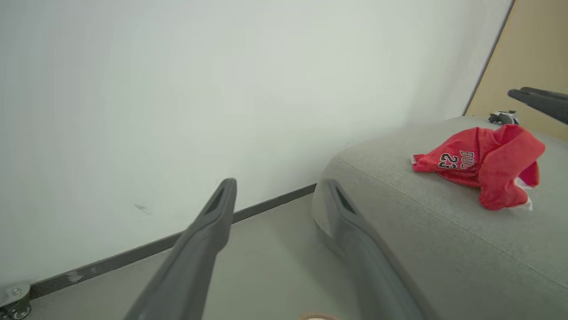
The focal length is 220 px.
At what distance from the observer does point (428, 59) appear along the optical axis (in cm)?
109.3

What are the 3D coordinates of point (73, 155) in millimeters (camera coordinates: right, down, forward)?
(-450, 2, 447)

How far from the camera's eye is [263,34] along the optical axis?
22.35 inches

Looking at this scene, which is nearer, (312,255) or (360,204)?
(360,204)

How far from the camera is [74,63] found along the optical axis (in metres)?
0.389

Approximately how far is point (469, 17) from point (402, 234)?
139.8 centimetres

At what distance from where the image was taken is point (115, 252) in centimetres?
59.3

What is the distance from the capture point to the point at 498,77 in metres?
1.440

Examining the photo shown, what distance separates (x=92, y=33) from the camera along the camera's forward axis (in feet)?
1.268

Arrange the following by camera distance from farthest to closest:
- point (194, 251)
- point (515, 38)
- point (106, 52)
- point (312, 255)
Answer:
point (515, 38) > point (312, 255) > point (106, 52) > point (194, 251)

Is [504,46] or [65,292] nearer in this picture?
[65,292]

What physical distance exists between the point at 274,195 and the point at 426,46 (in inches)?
39.92

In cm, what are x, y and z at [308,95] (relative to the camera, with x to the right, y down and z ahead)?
(8.3, -20.2, 74.6)

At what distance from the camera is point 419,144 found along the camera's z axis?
627mm

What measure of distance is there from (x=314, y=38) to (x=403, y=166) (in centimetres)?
45.1

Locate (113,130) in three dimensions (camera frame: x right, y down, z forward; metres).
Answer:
(-0.378, -0.054, 0.472)

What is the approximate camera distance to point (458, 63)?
1321 mm

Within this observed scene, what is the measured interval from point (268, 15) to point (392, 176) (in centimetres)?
50.2

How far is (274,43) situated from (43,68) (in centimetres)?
49.3

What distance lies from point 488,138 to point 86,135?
806mm

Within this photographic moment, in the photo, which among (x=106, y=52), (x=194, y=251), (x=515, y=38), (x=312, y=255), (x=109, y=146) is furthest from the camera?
(x=515, y=38)

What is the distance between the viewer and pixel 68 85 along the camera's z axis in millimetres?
396

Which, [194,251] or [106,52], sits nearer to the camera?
[194,251]
